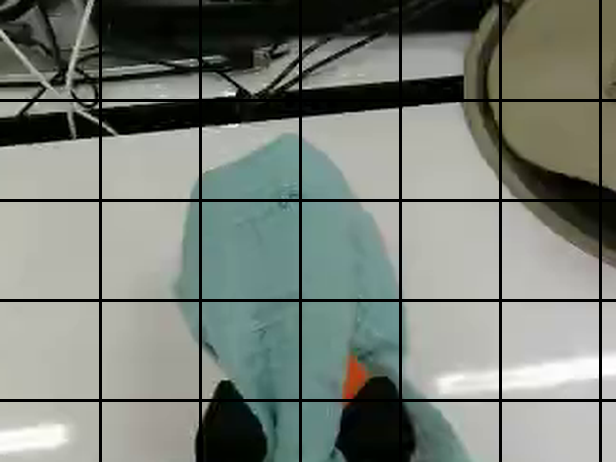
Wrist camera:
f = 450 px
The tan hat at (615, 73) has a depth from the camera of 13 inches.
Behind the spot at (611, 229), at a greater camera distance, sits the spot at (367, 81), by 4 inches.
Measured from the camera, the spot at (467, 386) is 8 inches away.
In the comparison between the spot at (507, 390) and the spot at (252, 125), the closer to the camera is the spot at (507, 390).
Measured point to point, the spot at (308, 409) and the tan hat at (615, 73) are 14 inches apart.
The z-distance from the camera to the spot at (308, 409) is 4 inches.
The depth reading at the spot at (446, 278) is 10 inches.
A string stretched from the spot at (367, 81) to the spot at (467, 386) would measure 10 inches.
